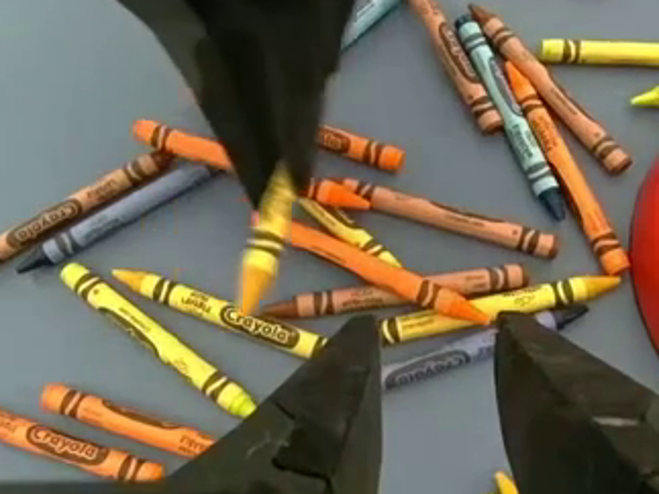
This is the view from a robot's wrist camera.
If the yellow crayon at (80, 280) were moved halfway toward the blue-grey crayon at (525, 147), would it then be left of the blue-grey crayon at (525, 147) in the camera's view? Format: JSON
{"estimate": "yes"}
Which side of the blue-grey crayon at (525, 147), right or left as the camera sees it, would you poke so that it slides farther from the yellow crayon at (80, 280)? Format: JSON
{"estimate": "left"}
